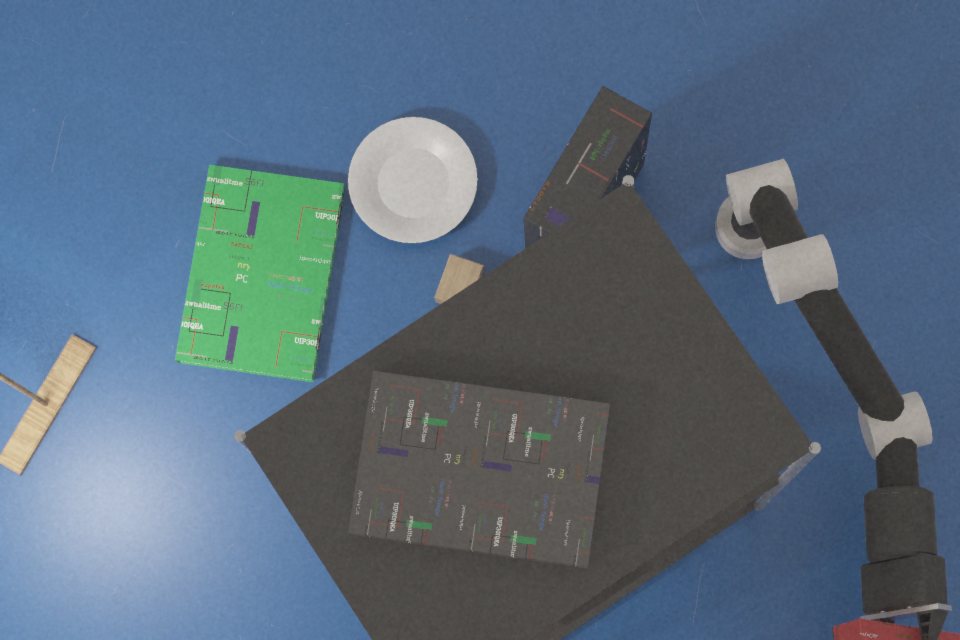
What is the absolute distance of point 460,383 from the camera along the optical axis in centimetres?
185.3

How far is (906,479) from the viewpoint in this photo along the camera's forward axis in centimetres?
220.2

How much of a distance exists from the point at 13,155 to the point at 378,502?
83.7 cm

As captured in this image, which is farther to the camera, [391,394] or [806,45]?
[806,45]

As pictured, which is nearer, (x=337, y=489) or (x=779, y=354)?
(x=337, y=489)

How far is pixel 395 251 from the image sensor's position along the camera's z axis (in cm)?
243.2

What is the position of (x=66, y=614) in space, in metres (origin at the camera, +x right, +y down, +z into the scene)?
(-0.445, 0.317, 2.374)

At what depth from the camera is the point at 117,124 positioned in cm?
246.8

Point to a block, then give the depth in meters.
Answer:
(457, 277), 2.394 meters

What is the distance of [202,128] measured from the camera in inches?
97.02

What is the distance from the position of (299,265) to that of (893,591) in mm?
727

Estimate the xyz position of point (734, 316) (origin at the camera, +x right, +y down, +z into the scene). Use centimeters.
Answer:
(27.7, -0.4, 240.7)

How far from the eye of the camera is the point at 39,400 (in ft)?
7.757

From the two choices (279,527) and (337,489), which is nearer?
(337,489)

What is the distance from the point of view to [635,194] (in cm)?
189.8

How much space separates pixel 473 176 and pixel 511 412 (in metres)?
0.626

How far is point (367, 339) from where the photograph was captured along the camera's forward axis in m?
2.416

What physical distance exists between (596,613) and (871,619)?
0.305 metres
